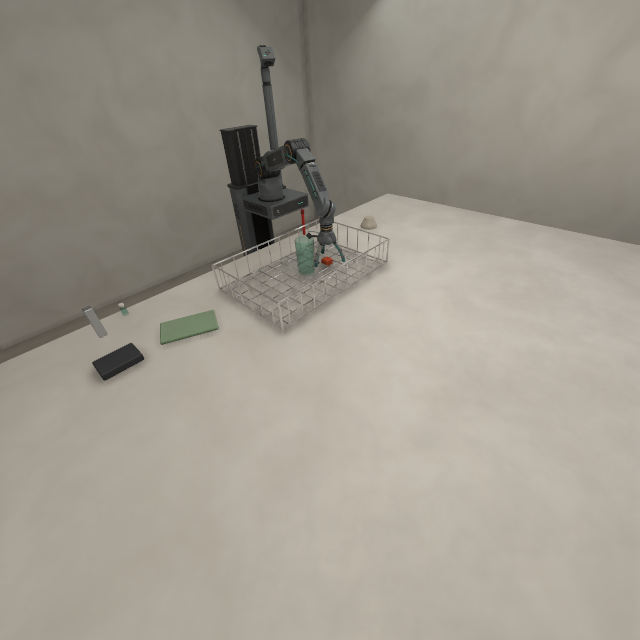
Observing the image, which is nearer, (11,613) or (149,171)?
(11,613)

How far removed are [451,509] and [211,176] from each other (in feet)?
10.31

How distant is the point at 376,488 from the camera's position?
2.505 ft

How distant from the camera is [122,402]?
1.00 metres

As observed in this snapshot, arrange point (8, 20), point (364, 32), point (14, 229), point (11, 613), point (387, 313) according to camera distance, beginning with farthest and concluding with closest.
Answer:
point (364, 32) → point (14, 229) → point (8, 20) → point (387, 313) → point (11, 613)

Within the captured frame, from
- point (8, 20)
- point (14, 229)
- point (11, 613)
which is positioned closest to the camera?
point (11, 613)

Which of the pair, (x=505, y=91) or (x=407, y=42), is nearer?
(x=505, y=91)

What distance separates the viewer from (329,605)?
0.60 m

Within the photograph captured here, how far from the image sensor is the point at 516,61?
2115mm

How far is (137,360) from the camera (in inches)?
44.57

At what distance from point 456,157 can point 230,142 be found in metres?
1.88

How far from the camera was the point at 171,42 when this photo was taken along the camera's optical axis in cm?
235.4

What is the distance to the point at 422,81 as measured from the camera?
2.55 m

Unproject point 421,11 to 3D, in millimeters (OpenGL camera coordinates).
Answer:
(747, 2269, -2343)

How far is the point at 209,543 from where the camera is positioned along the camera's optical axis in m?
0.69

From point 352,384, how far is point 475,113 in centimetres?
249.2

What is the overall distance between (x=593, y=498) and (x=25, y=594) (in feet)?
4.00

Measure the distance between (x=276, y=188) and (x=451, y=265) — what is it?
1067mm

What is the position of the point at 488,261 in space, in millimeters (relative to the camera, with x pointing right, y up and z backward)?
(848, 294, -1603)

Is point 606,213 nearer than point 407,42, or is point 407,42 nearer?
point 606,213

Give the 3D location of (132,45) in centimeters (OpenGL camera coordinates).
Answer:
(-129.8, 190.0, -220.5)

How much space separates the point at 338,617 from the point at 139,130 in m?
3.06

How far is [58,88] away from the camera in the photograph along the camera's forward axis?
2031mm
